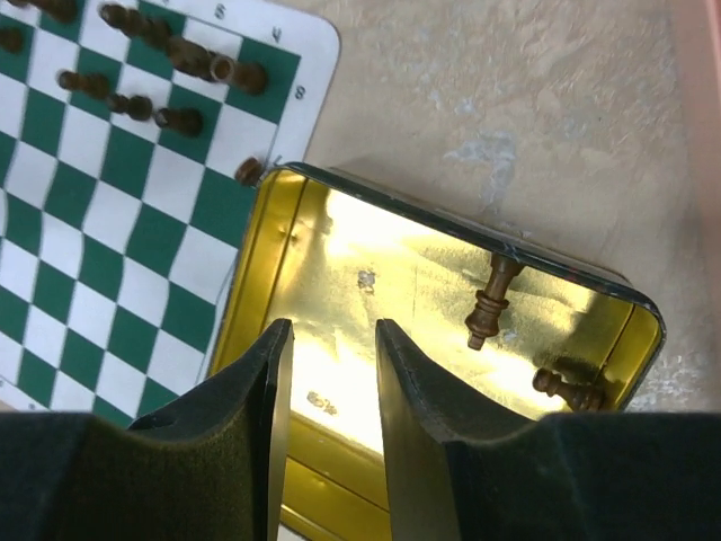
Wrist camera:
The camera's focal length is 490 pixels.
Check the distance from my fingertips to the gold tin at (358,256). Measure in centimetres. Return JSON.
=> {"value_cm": 11.2}
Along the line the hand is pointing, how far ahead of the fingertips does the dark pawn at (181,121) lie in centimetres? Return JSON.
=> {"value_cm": 15.3}
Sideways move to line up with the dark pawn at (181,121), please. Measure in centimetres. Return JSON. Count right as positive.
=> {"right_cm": -8.4}
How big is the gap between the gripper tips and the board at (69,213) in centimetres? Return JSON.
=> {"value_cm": 25.8}
